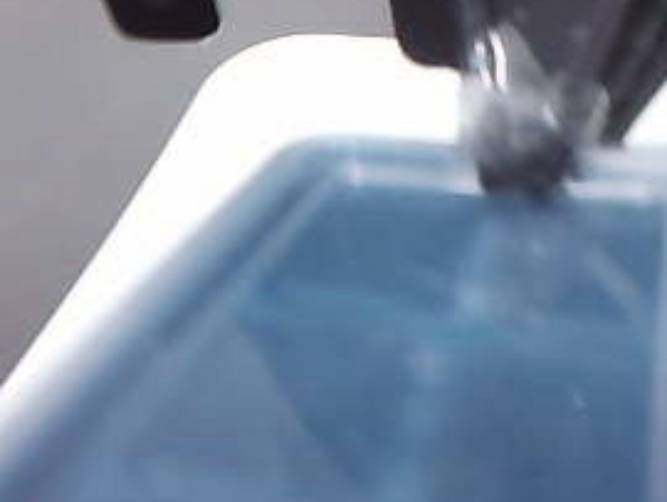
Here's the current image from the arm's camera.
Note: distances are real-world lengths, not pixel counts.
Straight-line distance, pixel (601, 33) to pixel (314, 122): 40.6cm.
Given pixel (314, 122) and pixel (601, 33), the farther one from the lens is pixel (314, 122).
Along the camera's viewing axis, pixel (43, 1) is 88.1cm out.
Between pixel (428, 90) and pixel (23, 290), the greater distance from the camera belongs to pixel (23, 290).
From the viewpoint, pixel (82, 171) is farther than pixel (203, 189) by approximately 42.2cm.
